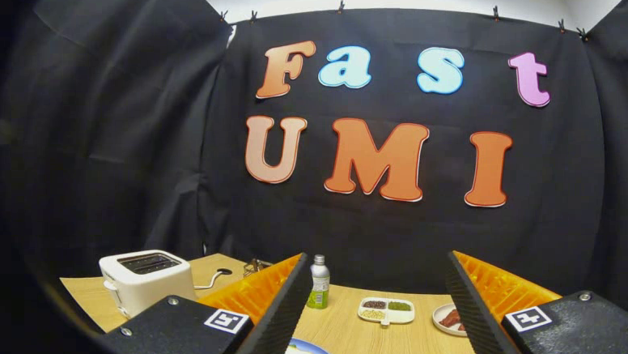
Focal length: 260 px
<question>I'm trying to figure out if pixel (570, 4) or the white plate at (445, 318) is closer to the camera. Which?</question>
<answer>white plate at (445, 318)</answer>
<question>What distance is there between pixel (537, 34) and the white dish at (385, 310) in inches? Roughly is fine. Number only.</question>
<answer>58</answer>
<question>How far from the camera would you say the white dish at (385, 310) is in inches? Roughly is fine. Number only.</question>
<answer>25</answer>
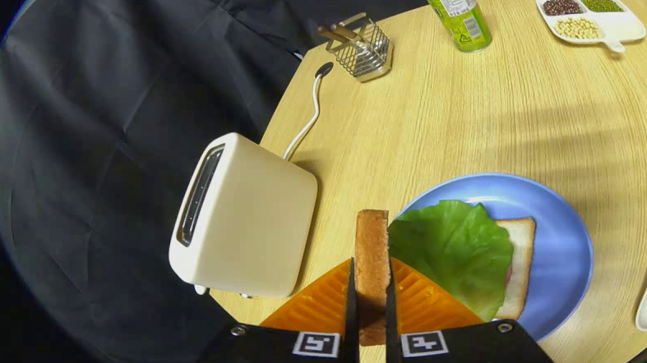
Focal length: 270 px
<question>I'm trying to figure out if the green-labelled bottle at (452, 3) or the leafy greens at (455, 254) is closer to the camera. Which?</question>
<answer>leafy greens</answer>
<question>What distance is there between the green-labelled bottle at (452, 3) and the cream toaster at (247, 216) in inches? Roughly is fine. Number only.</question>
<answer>15</answer>
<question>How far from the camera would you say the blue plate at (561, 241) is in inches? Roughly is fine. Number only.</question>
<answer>6</answer>
